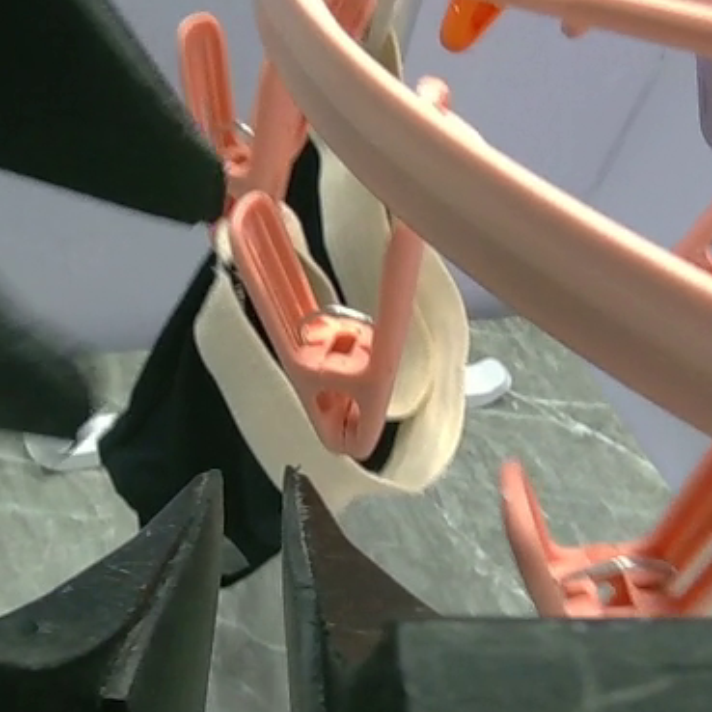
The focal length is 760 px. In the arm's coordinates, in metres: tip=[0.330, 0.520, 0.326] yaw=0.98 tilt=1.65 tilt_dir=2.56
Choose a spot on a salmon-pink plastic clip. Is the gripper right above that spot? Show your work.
Salmon-pink plastic clip: pixel (309, 334)
Where the gripper would land: below the picture
Error right in the picture ~ 0.008 m
Error up in the picture ~ 0.020 m
Picture right, in the arm's axes = (cos(yaw), sin(yaw)) = (cos(0.98), sin(0.98)) = (0.557, 0.830)
Picture up, in the arm's axes = (-sin(yaw), cos(yaw)) = (-0.830, 0.557)
Move = error right * picture right + error up * picture up = 0.008 * (0.557, 0.830) + 0.020 * (-0.830, 0.557) = (-0.012, 0.018) m
Target = tip + move = (0.330, 0.520) + (-0.012, 0.018) = (0.318, 0.538) m
Distance to move = sqrt((-0.012)**2 + 0.018**2) = 0.022 m
Lined up (within 0.02 m)? 0.022 >= 0.02, so no
